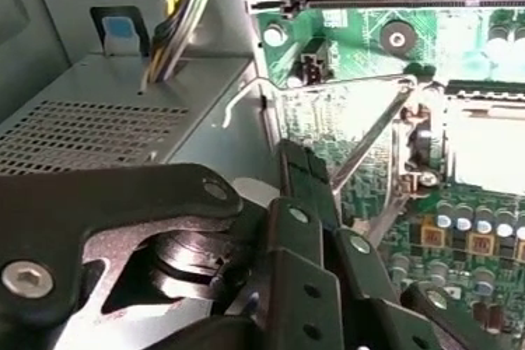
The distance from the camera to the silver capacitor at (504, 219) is twenty-one centimetres.
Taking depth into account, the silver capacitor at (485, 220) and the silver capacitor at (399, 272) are five centimetres apart.
